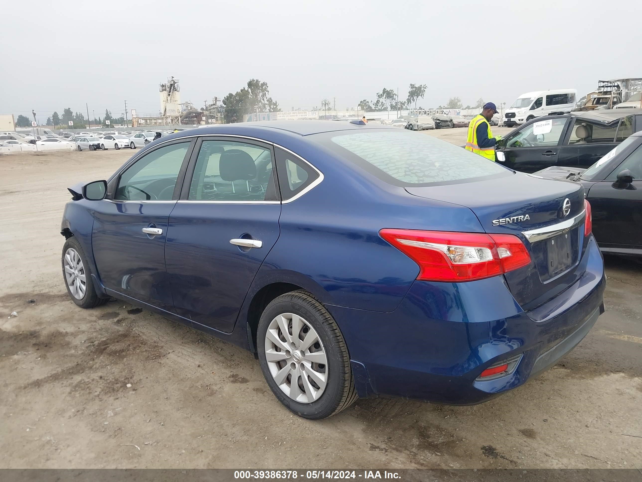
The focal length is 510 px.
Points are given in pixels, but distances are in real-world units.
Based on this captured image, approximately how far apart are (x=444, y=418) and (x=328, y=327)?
94 centimetres

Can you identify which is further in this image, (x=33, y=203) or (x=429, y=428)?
(x=33, y=203)

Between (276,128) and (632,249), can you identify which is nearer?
(276,128)

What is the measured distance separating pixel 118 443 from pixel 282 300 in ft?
3.90

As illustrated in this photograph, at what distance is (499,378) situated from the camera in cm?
235

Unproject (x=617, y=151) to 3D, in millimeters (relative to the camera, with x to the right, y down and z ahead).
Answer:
(3171, -958, 5469)

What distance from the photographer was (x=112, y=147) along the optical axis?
150 ft

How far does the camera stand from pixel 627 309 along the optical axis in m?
4.44

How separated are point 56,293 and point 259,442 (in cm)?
362

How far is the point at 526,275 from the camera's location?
7.91 feet

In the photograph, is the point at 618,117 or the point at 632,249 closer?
the point at 632,249

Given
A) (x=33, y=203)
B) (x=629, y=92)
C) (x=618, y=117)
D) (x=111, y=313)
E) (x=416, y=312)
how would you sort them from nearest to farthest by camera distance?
1. (x=416, y=312)
2. (x=111, y=313)
3. (x=618, y=117)
4. (x=33, y=203)
5. (x=629, y=92)

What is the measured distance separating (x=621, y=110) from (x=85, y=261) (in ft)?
25.2

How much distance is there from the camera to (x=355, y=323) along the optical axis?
2541mm

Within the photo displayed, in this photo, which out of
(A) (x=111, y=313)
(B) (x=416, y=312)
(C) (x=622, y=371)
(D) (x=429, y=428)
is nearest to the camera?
(B) (x=416, y=312)

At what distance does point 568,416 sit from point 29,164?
29178mm

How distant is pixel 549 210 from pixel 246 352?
2431 millimetres

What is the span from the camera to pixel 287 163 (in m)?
3.02

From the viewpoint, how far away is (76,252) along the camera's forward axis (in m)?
4.75

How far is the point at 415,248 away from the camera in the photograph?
7.64ft

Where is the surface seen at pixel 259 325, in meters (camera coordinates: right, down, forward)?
(-0.37, 0.50, 3.05)

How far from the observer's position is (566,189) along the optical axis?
2.85 meters

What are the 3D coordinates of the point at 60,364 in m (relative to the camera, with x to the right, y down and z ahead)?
(-1.92, 0.91, 3.77)
